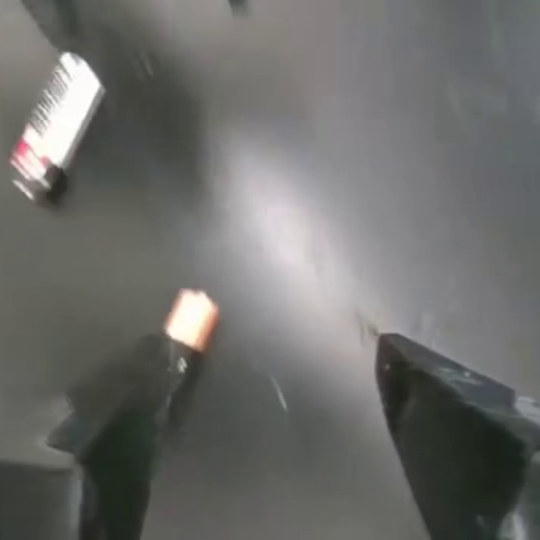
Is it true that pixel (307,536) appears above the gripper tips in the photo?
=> No.
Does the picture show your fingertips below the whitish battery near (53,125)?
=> Yes.
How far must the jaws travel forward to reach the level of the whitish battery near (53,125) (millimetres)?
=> ~84 mm.
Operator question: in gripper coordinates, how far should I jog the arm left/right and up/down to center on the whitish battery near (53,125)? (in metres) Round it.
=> Left by 0.07 m, up by 0.04 m.
